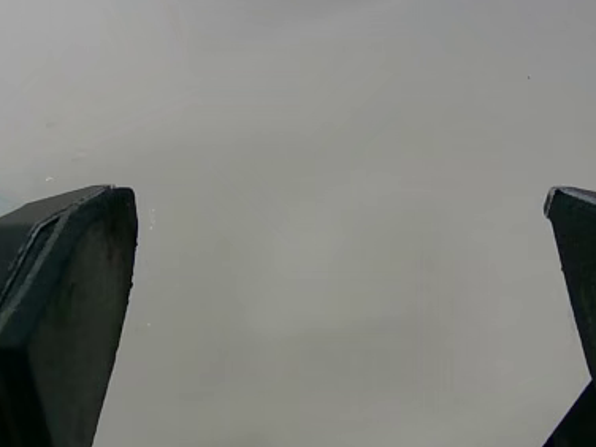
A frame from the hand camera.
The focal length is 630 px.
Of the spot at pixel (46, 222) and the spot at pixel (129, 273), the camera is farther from the spot at pixel (129, 273).
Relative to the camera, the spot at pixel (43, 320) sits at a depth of 6.2 cm.
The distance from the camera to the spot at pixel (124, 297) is 9.2 cm.
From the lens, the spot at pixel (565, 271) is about 9.4 cm away.
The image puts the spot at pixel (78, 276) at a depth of 7.1 cm.
